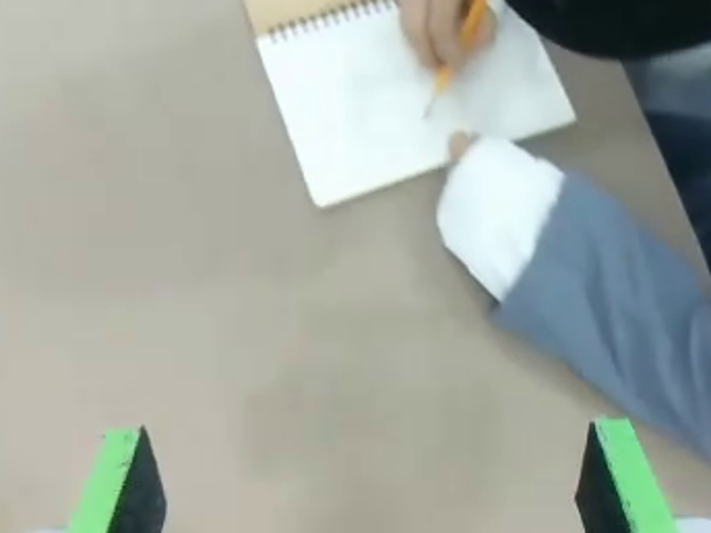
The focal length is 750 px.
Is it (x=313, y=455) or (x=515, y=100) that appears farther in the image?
(x=515, y=100)

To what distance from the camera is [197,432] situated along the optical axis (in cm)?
50.6

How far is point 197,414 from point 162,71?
0.26m

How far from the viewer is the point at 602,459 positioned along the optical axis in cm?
12.0

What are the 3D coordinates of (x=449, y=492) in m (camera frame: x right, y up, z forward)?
(0.063, -0.156, 0.499)

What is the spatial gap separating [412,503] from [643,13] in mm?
347

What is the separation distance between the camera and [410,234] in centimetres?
53.3

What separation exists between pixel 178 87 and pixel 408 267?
8.72 inches

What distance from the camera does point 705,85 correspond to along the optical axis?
0.52 m

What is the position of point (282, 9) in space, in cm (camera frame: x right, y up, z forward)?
(-6.0, 20.0, 56.5)

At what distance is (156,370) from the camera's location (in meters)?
0.51

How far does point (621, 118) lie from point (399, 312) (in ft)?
0.76

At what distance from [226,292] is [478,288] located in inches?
6.99

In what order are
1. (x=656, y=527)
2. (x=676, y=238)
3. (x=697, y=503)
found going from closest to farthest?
(x=656, y=527) → (x=697, y=503) → (x=676, y=238)

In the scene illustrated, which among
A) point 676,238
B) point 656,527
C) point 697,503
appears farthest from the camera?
point 676,238

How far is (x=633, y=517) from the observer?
0.10 metres

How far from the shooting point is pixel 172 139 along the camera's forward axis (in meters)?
0.55

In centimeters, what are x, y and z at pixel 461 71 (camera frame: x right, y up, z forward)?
(7.9, 14.8, 55.2)

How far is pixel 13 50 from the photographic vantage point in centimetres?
56.0

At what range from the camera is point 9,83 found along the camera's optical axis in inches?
21.80

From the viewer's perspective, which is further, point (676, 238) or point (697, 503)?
point (676, 238)

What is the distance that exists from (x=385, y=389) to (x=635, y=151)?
0.26m

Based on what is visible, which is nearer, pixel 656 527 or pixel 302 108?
pixel 656 527
